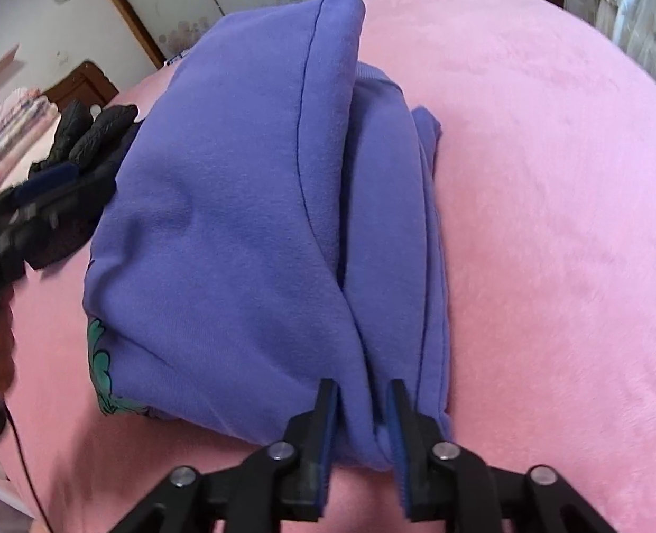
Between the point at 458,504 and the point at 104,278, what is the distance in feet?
0.573

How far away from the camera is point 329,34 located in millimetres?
133

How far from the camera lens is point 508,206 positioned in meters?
0.174

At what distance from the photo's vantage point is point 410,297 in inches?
4.86

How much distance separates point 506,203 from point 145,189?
20.0 centimetres

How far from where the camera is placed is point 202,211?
0.134 m

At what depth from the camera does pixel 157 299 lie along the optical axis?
13.5 centimetres

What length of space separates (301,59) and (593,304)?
0.190 m

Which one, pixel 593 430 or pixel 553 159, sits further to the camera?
pixel 553 159

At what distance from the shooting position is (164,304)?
13.3cm

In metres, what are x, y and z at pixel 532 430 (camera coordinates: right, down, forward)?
(0.090, 0.071, 0.110)

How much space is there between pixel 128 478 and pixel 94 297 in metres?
0.142

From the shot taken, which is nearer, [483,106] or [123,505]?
[123,505]

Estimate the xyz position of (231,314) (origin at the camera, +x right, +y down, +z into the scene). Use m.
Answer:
(-0.039, 0.019, 0.126)

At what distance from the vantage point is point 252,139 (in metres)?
0.131

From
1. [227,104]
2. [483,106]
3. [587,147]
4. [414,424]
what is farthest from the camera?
[483,106]

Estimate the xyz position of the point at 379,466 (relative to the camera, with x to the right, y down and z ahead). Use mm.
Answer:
(18, 74, 103)

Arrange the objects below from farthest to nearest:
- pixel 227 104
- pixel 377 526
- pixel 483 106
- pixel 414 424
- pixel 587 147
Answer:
pixel 483 106 > pixel 587 147 > pixel 227 104 > pixel 377 526 > pixel 414 424

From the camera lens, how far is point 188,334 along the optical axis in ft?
0.422

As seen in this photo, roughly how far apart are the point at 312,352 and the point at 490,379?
84 mm

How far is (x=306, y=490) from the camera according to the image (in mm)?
64

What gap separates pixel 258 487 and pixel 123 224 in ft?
0.429
